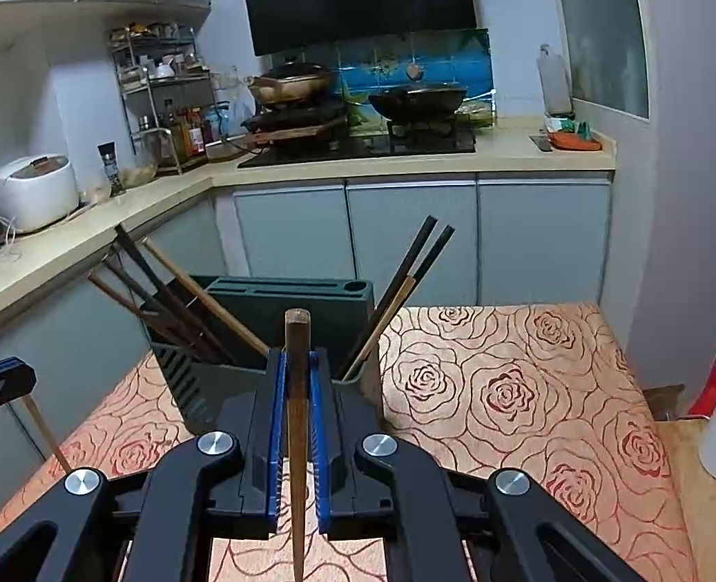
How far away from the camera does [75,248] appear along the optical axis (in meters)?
0.765

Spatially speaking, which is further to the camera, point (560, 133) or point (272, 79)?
point (272, 79)

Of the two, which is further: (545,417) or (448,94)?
(448,94)

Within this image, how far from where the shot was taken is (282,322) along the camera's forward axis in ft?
1.203

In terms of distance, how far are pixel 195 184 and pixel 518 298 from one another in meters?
1.015

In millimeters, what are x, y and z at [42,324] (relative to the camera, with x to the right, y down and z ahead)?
(-638, 82, 695)

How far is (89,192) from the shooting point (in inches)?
45.31

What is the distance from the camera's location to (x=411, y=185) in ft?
3.660

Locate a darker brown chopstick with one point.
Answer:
[298, 469]

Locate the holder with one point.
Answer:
(226, 304)

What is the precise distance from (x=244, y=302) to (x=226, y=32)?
1657mm

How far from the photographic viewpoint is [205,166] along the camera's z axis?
1.447 meters

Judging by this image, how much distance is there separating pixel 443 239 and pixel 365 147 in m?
1.033

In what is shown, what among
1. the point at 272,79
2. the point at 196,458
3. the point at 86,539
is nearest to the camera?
the point at 86,539

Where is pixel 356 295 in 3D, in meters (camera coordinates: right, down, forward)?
(-0.001, 0.004, 0.345)

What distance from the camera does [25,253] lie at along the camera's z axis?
78.3 centimetres

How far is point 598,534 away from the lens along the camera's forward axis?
270mm

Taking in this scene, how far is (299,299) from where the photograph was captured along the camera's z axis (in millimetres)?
351

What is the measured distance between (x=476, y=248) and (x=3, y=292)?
114.6cm
